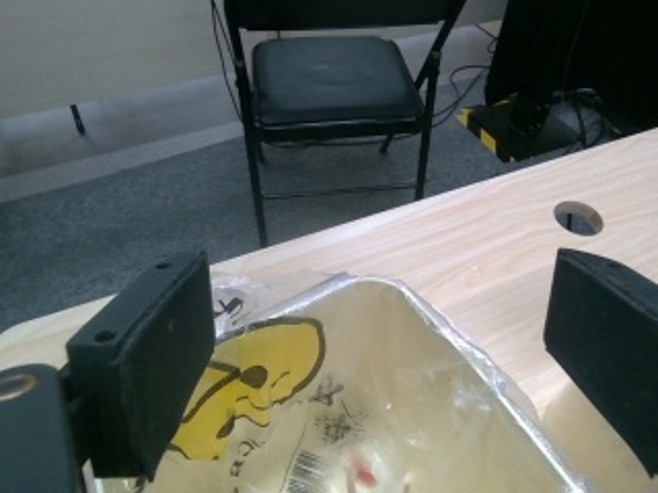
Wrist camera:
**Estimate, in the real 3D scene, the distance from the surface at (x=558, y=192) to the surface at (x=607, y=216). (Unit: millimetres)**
55 millimetres

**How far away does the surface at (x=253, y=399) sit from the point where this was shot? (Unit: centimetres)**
Its depth is about 21.9 centimetres.

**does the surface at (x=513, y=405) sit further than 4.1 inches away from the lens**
Yes.

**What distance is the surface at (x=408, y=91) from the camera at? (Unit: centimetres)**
The depth is 98.3 centimetres.

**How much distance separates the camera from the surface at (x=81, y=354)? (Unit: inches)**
Somewhere near 2.5 inches.

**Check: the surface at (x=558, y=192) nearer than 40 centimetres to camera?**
No.

